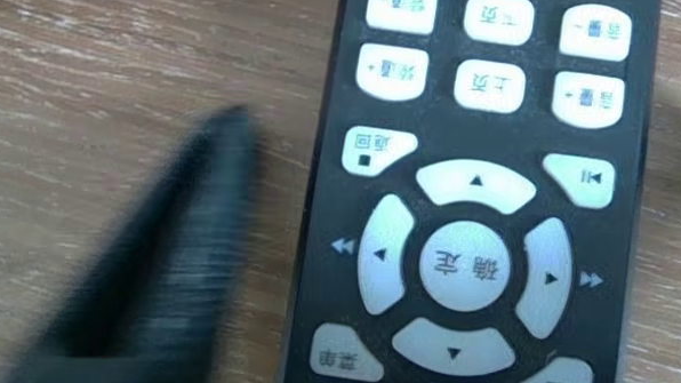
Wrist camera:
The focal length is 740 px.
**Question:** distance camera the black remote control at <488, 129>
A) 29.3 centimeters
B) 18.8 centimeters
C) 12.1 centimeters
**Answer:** C

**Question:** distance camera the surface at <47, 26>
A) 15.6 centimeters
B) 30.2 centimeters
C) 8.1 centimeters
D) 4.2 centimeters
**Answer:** A

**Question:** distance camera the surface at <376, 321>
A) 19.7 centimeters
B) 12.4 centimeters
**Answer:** B

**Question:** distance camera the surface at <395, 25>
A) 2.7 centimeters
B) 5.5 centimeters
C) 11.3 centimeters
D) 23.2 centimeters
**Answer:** C

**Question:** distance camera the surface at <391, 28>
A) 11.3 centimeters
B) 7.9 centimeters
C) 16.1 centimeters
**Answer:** A

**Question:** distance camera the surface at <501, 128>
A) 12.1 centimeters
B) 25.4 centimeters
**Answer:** A

